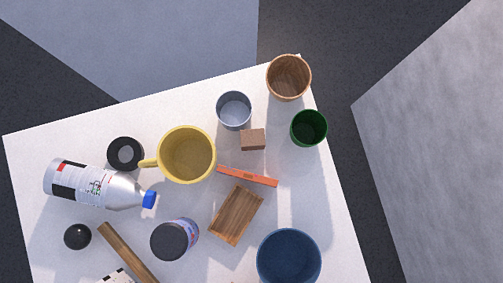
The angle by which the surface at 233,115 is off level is 0 deg.
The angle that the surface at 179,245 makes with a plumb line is 89 deg.
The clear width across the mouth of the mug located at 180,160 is 81 mm.
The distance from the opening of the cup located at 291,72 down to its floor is 70 mm.
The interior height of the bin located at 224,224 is 15 mm.
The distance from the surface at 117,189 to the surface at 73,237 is 106 mm.
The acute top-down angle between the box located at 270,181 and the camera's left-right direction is 15 deg.
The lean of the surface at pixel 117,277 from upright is 0 deg.
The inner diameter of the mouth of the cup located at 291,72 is 68 mm.
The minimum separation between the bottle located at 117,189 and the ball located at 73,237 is 34 mm.
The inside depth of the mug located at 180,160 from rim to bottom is 87 mm.
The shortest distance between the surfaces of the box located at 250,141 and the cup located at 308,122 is 40 mm.
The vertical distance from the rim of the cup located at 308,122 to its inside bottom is 80 mm.
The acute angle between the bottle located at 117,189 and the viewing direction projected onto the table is 78 deg.
